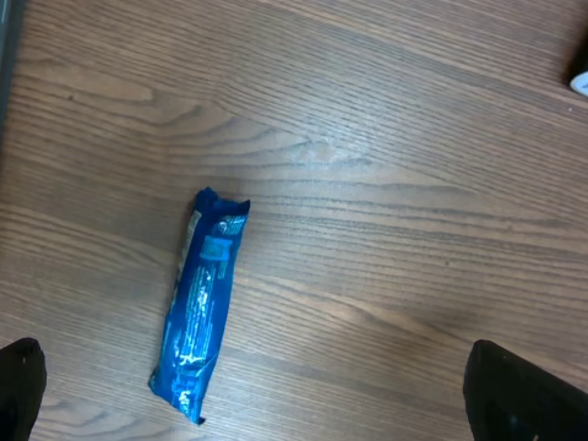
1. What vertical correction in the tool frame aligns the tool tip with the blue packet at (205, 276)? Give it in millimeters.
Down 96 millimeters
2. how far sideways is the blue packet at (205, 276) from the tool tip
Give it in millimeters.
Left 32 millimeters
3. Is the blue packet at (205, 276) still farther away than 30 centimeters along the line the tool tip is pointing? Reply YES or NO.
NO
